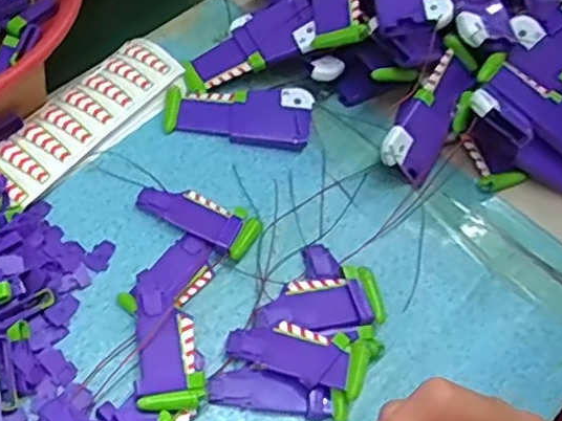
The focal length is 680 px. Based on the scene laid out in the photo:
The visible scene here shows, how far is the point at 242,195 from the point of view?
53.7cm

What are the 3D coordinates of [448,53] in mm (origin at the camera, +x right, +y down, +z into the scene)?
(128, -123, 591)

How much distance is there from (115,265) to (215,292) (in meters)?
0.074

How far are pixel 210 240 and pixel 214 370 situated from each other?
0.097 m

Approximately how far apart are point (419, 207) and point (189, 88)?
211 mm

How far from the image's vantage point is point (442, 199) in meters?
0.578

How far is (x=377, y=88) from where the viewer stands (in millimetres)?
594

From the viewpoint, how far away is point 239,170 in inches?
21.69

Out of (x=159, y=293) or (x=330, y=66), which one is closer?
(x=159, y=293)

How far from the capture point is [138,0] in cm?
67.4

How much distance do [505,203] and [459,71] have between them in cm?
11.3

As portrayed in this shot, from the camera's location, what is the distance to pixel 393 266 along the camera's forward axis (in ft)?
1.735

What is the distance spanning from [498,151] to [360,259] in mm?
150

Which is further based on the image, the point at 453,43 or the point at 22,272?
the point at 453,43

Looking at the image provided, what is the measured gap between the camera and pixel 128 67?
0.561m

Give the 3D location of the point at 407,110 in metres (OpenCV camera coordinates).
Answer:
(0.095, -0.077, 0.572)

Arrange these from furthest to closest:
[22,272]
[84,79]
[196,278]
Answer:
[84,79]
[196,278]
[22,272]

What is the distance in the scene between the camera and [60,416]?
1.287ft

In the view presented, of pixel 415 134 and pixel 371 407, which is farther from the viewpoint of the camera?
pixel 415 134

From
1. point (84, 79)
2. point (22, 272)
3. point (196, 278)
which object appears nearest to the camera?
point (22, 272)

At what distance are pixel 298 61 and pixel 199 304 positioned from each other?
22.7 cm

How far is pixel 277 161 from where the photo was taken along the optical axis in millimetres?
561

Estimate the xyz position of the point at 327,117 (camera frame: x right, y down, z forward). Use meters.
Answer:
(0.036, -0.077, 0.598)
